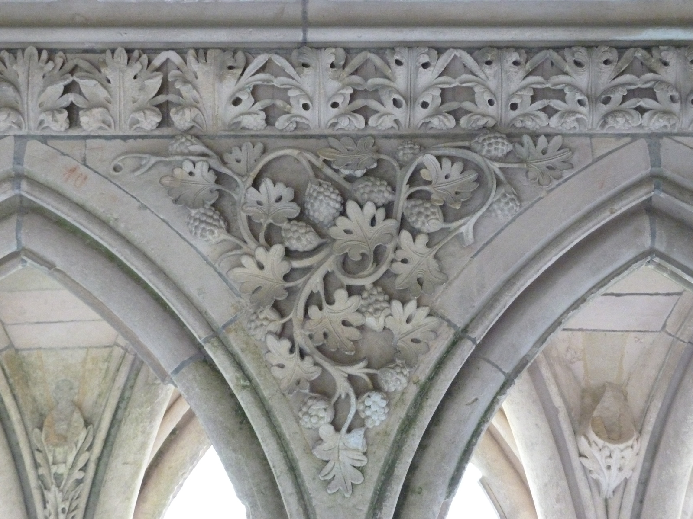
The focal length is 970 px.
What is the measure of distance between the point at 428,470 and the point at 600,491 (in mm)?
1299

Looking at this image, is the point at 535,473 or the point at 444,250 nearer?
the point at 444,250

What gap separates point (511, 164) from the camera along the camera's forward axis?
7.08 ft

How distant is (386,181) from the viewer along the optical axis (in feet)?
7.04

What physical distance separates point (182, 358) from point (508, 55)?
992 mm

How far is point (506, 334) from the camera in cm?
209

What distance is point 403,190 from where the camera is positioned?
2125 millimetres

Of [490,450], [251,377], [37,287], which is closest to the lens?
[251,377]

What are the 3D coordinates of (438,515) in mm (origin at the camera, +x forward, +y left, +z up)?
(1992, -190, -530)

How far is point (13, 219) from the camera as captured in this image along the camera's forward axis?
2.14 meters

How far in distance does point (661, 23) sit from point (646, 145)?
280 millimetres

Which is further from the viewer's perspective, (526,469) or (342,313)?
(526,469)

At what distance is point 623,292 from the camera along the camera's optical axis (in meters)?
3.02

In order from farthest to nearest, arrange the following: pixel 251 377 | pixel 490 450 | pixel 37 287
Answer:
1. pixel 490 450
2. pixel 37 287
3. pixel 251 377

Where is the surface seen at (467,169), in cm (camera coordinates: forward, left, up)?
(216, -27, 20)

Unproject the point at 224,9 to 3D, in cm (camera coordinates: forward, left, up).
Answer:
(216, 27, 56)

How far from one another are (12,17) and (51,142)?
29cm

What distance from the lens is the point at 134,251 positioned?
2.08 m

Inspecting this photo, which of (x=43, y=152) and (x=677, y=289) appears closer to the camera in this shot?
(x=43, y=152)

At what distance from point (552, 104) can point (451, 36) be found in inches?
10.9

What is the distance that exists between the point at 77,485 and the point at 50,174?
130 centimetres

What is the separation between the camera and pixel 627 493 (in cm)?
305

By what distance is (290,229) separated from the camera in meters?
2.08
